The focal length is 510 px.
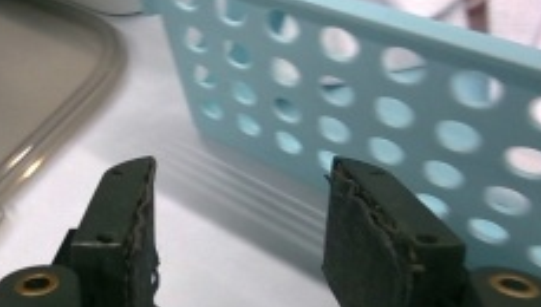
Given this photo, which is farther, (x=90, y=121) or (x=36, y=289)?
(x=90, y=121)

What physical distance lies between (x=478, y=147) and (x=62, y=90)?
0.535ft

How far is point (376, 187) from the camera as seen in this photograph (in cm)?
9.0

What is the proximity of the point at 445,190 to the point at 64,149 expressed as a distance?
136 mm

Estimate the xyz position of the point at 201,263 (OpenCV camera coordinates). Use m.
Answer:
(-0.022, 0.035, 0.162)

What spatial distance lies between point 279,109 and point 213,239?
49mm

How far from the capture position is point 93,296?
0.223ft

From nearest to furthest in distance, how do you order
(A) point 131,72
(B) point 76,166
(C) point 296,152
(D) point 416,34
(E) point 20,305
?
(E) point 20,305, (D) point 416,34, (C) point 296,152, (B) point 76,166, (A) point 131,72

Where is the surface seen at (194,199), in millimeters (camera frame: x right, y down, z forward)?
(-27, 16, 177)

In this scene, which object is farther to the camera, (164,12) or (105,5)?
(105,5)

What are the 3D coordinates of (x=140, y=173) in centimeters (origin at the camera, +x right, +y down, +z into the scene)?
(-2.3, 0.4, 9.0)

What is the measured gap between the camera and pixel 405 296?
76mm

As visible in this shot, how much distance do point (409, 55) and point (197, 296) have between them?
0.304 ft

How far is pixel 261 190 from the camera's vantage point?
0.587ft

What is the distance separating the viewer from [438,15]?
0.635 ft

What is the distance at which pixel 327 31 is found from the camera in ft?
0.39

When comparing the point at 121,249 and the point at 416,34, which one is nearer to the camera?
the point at 121,249

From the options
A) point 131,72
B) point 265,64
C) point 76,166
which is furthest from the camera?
point 131,72

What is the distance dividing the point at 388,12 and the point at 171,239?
0.10 metres

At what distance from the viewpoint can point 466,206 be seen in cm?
13.9

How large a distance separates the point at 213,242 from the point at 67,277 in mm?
102

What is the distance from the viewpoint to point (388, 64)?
117 mm

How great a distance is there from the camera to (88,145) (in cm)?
19.4
